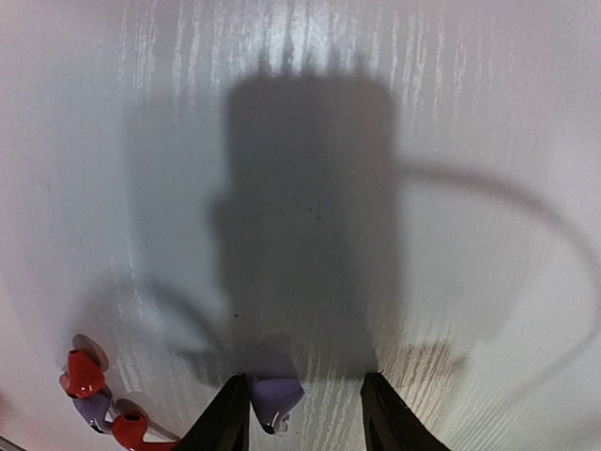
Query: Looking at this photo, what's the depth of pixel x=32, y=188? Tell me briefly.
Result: From the lens, pixel x=32, y=188 is about 6.8 cm away.
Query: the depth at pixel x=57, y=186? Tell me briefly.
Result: Looking through the camera, pixel x=57, y=186 is about 6.8 cm away.
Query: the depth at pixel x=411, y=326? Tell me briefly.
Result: The distance from the camera to pixel x=411, y=326 is 8.3 cm.
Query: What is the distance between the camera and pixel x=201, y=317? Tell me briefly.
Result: In camera coordinates, pixel x=201, y=317 has a depth of 8.2 cm.
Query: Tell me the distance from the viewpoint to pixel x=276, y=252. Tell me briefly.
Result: The range from the camera to pixel x=276, y=252 is 7.4 cm.
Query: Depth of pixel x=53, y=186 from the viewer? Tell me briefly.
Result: The depth of pixel x=53, y=186 is 6.8 cm.
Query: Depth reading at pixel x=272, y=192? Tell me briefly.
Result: The distance from the camera to pixel x=272, y=192 is 6.9 cm.
